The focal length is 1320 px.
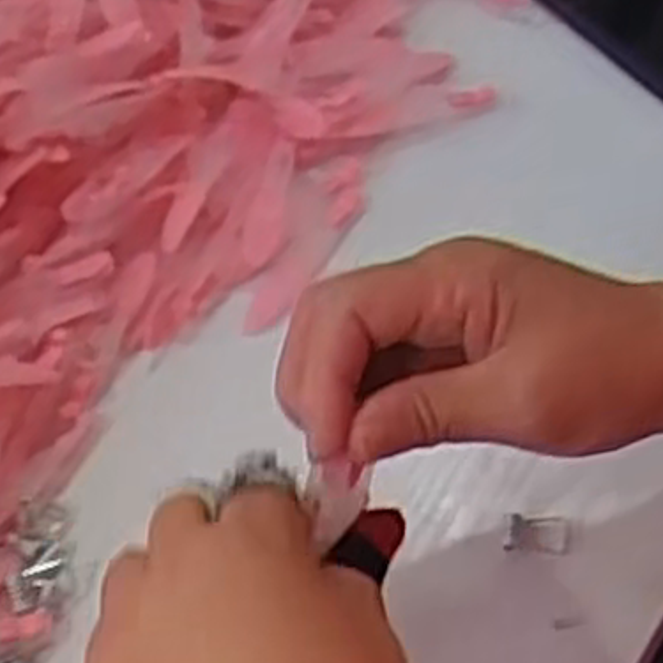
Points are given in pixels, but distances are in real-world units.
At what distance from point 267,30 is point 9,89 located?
0.132 meters

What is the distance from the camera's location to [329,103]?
585mm

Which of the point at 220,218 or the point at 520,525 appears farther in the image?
the point at 220,218

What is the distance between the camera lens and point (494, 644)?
43.2 centimetres

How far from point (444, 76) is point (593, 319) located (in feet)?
0.846

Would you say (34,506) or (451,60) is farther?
(451,60)

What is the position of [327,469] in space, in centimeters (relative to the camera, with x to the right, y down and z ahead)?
(-0.1, 3.8, 36.7)

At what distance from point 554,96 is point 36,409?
0.882 ft

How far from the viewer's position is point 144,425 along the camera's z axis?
511 mm

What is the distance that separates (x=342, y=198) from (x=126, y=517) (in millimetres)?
169

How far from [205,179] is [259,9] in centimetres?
10.3

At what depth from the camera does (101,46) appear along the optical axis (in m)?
0.558

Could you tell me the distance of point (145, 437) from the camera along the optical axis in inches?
20.01

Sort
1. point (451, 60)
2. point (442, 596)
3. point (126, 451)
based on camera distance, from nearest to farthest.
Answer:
1. point (442, 596)
2. point (126, 451)
3. point (451, 60)

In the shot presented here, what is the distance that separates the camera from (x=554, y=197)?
1.873ft

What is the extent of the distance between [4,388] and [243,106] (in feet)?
0.561

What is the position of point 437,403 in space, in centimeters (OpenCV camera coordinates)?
(2.9, 2.0, 36.6)

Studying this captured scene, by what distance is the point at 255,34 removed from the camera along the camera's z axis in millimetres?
606

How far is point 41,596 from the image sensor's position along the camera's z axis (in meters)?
0.463

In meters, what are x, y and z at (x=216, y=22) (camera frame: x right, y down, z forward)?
(-0.051, -0.139, 0.608)

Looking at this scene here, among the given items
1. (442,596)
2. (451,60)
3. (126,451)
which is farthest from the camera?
(451,60)

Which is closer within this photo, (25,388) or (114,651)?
(114,651)

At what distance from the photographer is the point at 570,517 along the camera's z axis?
0.458 metres
